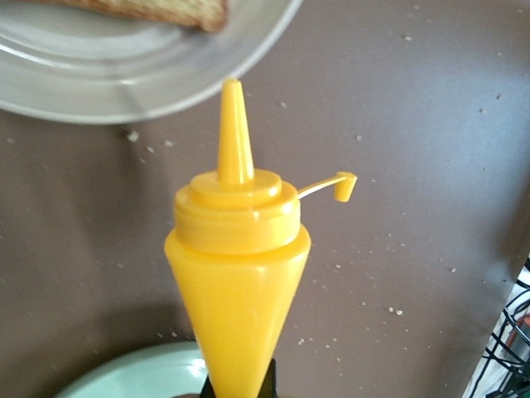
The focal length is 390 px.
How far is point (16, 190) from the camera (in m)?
0.19
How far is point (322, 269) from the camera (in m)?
0.32
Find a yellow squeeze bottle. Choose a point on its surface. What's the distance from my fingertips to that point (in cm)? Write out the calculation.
Where the fingertips would meet: at (245, 381), depth ≈ 16.4 cm
Yellow squeeze bottle: at (239, 244), depth ≈ 10.9 cm
Forward = object depth − fingertip depth = 10.9 − 16.4 = -5.5 cm
Right of the fingertips ≈ 0.2 cm
Down from the fingertips ≈ -5.9 cm
Distance = √(forward² + right² + down²) = √((-5.5)² + 0.2² + (-5.9)²) = 8.1 cm
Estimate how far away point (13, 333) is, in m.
0.22
